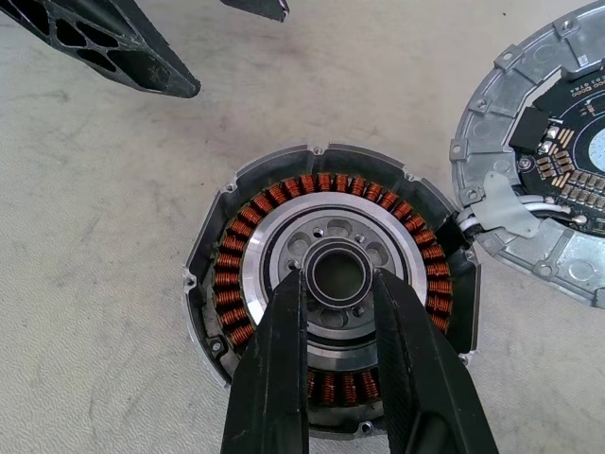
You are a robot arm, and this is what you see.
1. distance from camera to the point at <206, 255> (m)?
0.123 m
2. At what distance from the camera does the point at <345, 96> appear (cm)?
18.6 cm
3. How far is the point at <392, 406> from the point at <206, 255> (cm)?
7.4 cm
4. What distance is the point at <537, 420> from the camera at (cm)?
12.5 cm
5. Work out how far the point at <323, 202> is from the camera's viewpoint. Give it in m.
0.124 m
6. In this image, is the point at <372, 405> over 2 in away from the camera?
yes
